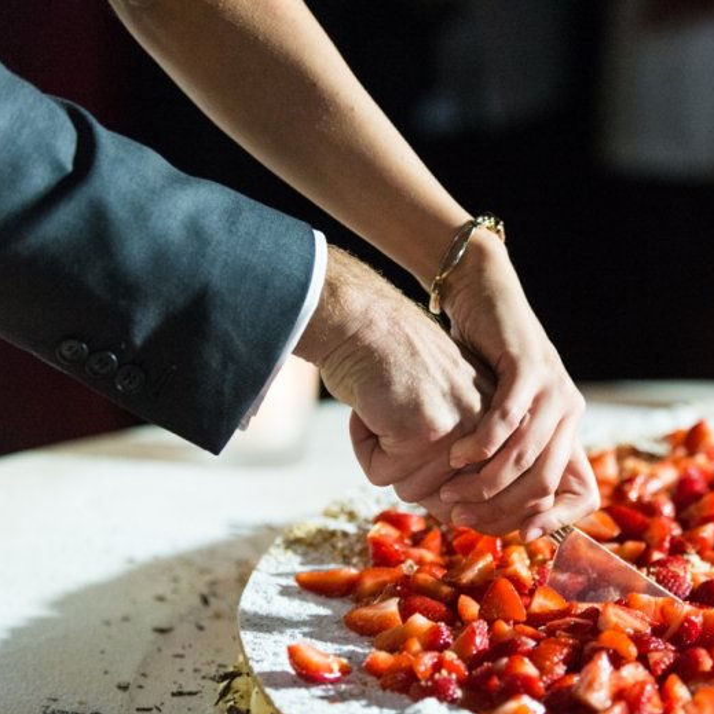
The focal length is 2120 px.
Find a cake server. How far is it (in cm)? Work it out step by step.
Pixel: (595, 571)
Edges: (553, 556), (680, 600)
Apparent span = sqrt((680 - 553)^2 + (600 - 556)^2) = 134 px
True span ≈ 6.3 cm
Distance = focal length * true span / apparent span = 2120 * 6.3 / 134 = 99.7 cm
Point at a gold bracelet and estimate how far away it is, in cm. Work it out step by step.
Pixel: (460, 252)
Edges: (427, 308), (490, 213)
Apparent span = sqrt((490 - 427)^2 + (308 - 213)^2) = 114 px
True span ≈ 5.3 cm
Distance = focal length * true span / apparent span = 2120 * 5.3 / 114 = 98.6 cm
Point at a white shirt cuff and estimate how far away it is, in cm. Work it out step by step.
Pixel: (300, 321)
Edges: (245, 428), (325, 235)
Apparent span = sqrt((325 - 245)^2 + (428 - 235)^2) = 209 px
True span ≈ 8.7 cm
Distance = focal length * true span / apparent span = 2120 * 8.7 / 209 = 88.2 cm
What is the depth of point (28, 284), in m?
0.84
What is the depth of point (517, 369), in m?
0.94
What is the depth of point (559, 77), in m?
1.92
